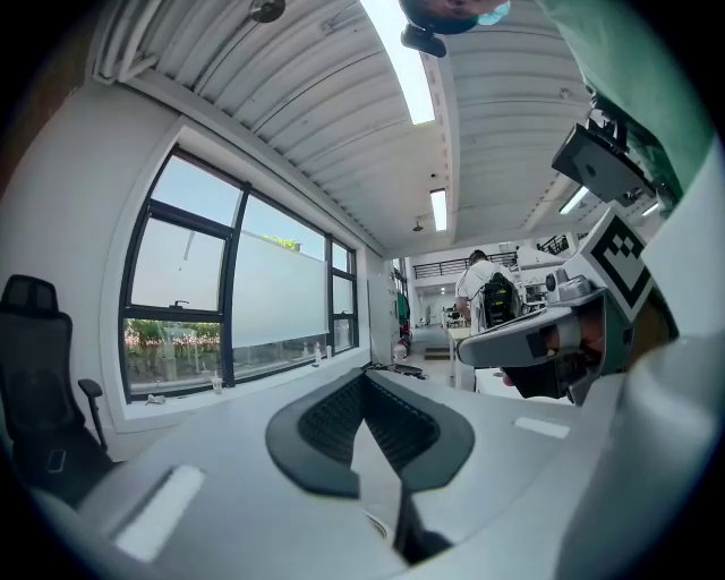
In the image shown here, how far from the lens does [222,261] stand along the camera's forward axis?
1.344 meters

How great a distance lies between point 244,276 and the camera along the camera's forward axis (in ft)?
5.068

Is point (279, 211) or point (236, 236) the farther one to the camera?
point (279, 211)

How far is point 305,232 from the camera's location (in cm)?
246.8

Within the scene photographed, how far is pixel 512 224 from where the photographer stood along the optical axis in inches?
114.44

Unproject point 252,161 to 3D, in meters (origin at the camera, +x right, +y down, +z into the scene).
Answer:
(-1.085, -1.274, 1.313)

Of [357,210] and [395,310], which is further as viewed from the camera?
[395,310]

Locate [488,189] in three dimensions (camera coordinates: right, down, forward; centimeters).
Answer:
(195.4, -150.2, 203.4)

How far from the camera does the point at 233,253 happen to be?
4.648 feet

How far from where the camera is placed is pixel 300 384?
1647 millimetres

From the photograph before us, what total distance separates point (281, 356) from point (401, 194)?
2.755 m

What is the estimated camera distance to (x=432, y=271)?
16.007 ft

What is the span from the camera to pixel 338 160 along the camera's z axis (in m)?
1.710

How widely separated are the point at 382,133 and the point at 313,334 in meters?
2.611

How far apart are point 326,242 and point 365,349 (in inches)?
81.15

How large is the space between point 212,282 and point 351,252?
8.886 ft

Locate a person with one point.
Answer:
(478, 287)

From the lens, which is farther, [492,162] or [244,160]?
[492,162]
